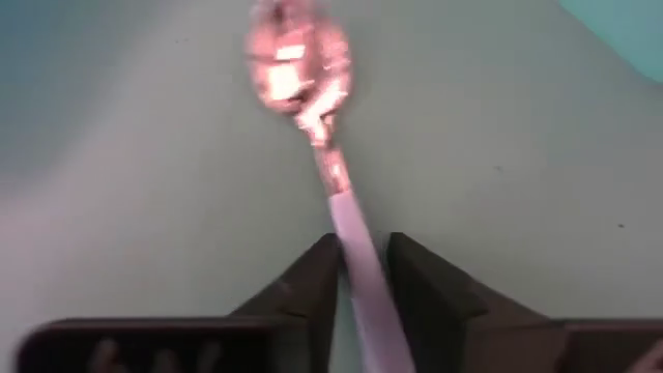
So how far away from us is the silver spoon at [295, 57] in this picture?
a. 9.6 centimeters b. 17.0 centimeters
a
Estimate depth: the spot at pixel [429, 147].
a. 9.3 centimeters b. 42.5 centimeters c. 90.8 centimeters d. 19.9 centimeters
a
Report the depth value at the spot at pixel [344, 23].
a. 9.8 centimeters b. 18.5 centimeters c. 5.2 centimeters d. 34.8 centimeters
a
